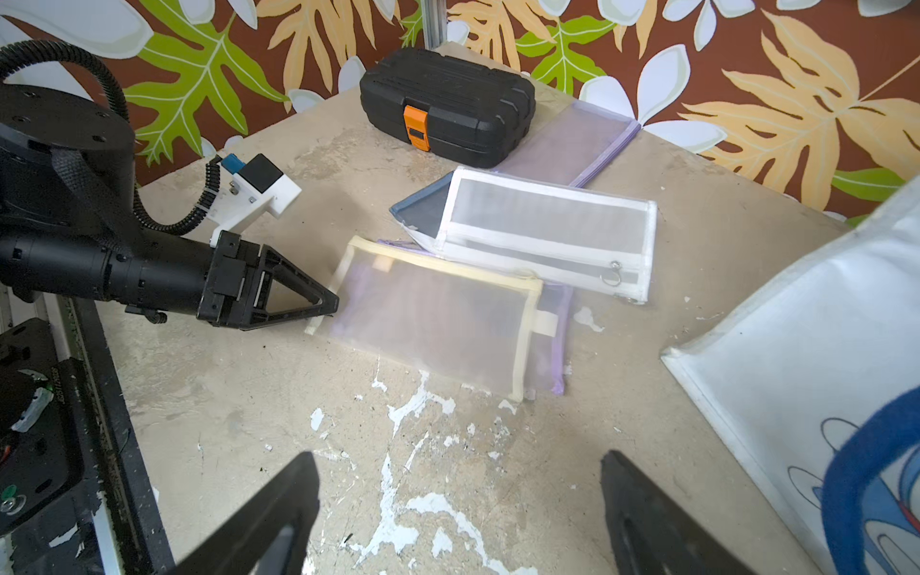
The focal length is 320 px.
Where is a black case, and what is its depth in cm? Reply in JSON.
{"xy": [477, 100], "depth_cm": 42.9}
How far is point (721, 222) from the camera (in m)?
0.39
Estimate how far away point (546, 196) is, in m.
0.35
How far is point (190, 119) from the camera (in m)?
0.50
